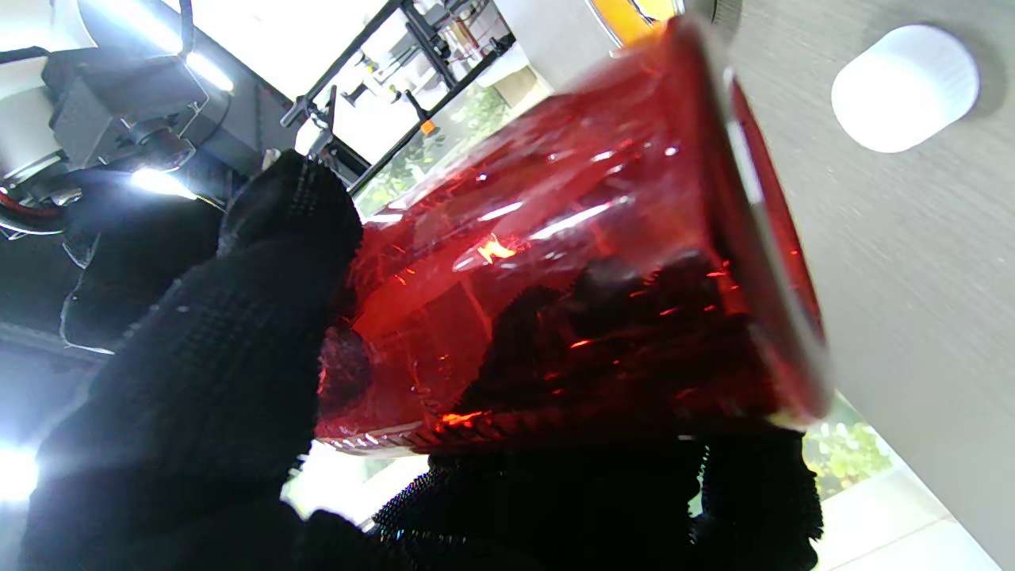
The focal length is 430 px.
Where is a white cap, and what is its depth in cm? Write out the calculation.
Location: (904, 87)
Edges: (876, 42), (933, 135)
Span in the image = sqrt((933 - 876)**2 + (135 - 42)**2) = 109 px
Actual span ~ 3.1 cm
Depth = focal length * actual span / span in the image = 430 * 3.1 / 109 = 12.2 cm
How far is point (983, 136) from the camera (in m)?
0.118
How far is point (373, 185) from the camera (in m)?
1.030
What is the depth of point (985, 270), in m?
0.147
